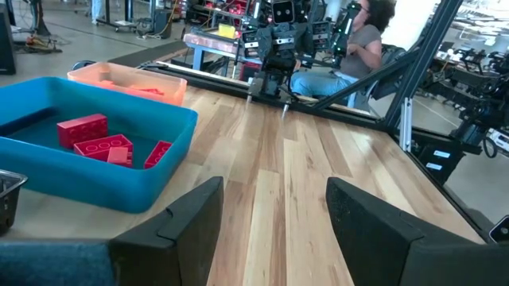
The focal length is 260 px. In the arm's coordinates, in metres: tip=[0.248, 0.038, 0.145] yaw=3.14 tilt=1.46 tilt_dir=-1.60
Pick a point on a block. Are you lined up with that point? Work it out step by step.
Block: pixel (82, 129)
Spot straight below the gripper: below the picture
Error right in the picture ~ -0.241 m
Error up in the picture ~ 0.251 m
Picture right, in the arm's axes = (cos(yaw), sin(yaw)) = (cos(3.14), sin(3.14)) = (-1.000, 0.002)
Picture up, in the arm's axes = (-sin(yaw), cos(yaw)) = (-0.002, -1.000)
Move = error right * picture right + error up * picture up = -0.241 * (-1.000, 0.002) + 0.251 * (-0.002, -1.000) = (0.240, -0.251) m
Target = tip + move = (0.248, 0.038) + (0.240, -0.251) = (0.488, -0.213) m
Length of the move = sqrt(0.240**2 + (-0.251)**2) = 0.347 m
Lined up (within 0.02 m)? 0.347 >= 0.02, so no
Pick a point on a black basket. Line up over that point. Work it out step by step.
Black basket: pixel (13, 179)
Spot straight below the gripper: below the picture
Error right in the picture ~ -0.211 m
Error up in the picture ~ 0.102 m
Picture right, in the arm's axes = (cos(yaw), sin(yaw)) = (cos(3.14), sin(3.14)) = (-1.000, 0.002)
Picture up, in the arm's axes = (-sin(yaw), cos(yaw)) = (-0.002, -1.000)
Move = error right * picture right + error up * picture up = -0.211 * (-1.000, 0.002) + 0.102 * (-0.002, -1.000) = (0.211, -0.102) m
Target = tip + move = (0.248, 0.038) + (0.211, -0.102) = (0.459, -0.064) m
Length of the move = sqrt(0.211**2 + (-0.102)**2) = 0.234 m
Lined up already (within 0.02 m)? 0.234 >= 0.02, so no
